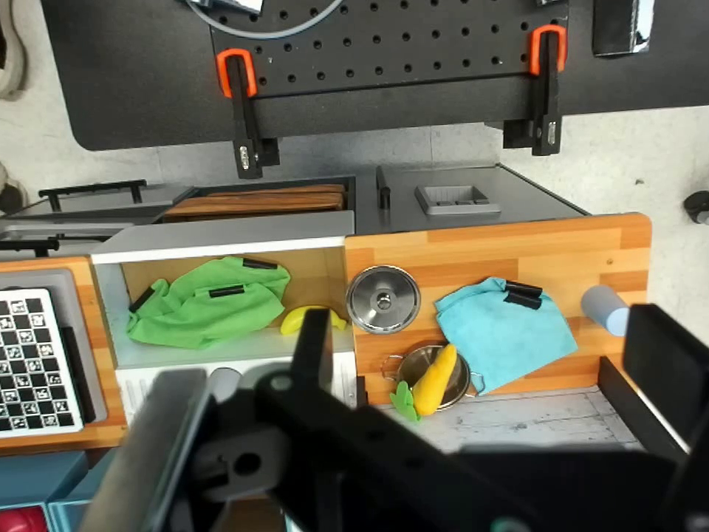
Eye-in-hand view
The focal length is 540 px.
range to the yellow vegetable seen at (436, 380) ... 0.714 m
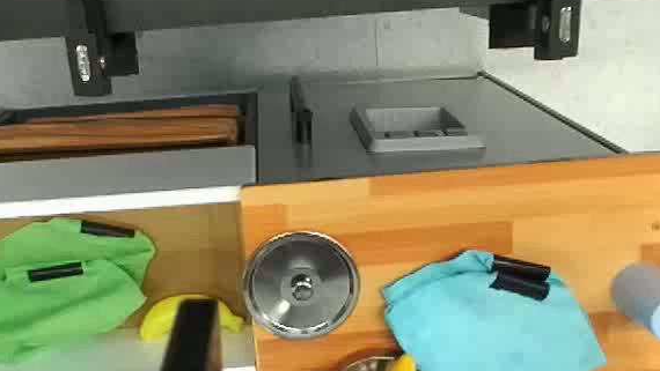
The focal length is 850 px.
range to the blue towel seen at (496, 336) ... 0.726 m
